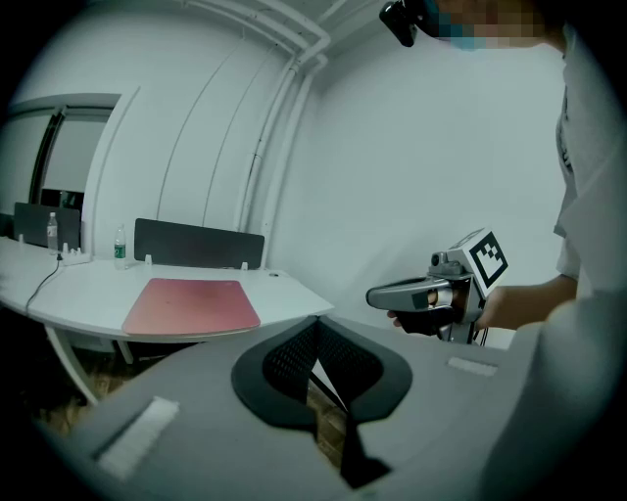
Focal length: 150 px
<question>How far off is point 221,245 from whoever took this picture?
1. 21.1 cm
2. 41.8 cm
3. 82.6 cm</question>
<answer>3. 82.6 cm</answer>
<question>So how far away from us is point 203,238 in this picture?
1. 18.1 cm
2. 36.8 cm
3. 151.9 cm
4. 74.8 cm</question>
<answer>4. 74.8 cm</answer>
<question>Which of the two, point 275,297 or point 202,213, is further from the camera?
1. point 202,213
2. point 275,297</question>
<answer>1. point 202,213</answer>
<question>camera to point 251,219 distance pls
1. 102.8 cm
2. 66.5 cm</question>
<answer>1. 102.8 cm</answer>
